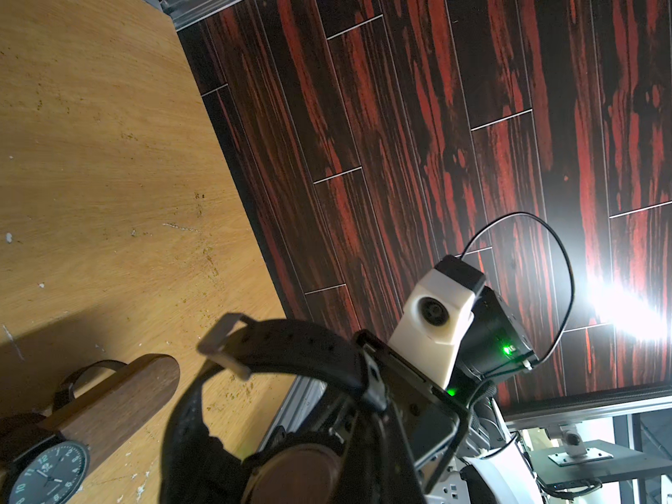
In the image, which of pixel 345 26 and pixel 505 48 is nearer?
pixel 505 48

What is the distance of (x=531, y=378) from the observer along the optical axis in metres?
0.625

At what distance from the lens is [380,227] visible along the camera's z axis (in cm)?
61.5

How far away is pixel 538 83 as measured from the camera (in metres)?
0.478

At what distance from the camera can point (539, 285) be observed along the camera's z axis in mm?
568

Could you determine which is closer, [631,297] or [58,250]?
[58,250]

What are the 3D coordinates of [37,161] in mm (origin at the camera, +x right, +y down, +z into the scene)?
(-295, -84, 325)

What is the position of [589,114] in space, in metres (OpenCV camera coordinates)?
(0.469, -0.239, 0.470)

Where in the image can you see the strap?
[290, 345]

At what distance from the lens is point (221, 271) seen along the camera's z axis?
52.4 cm

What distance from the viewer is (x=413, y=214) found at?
59.2 cm

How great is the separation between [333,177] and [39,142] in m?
0.412

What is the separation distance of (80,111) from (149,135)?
0.083 meters

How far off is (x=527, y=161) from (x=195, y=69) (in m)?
0.692

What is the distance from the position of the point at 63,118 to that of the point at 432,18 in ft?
1.835

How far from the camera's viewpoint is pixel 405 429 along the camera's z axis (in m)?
0.169

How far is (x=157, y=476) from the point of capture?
0.351 m

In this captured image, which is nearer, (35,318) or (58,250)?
(35,318)
